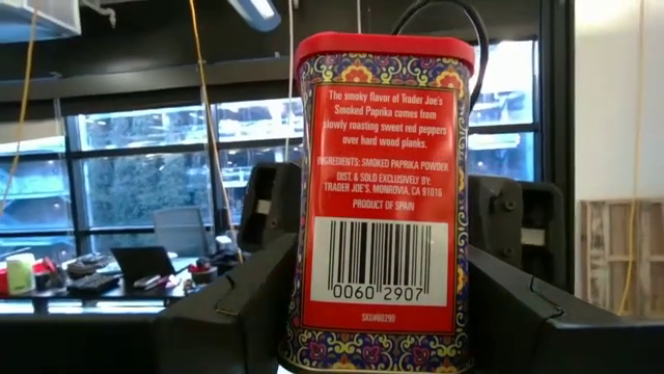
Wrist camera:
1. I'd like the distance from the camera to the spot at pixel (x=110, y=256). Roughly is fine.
231 centimetres.
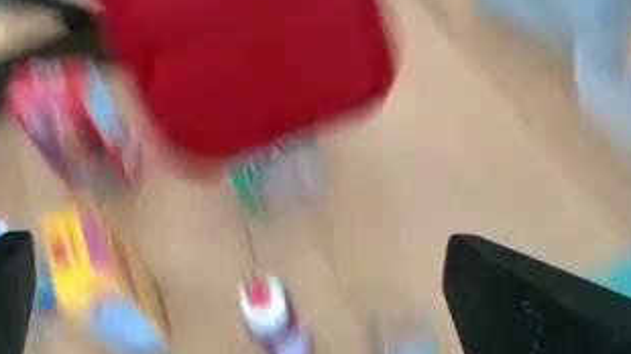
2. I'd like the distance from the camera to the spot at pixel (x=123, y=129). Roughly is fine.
57 centimetres.
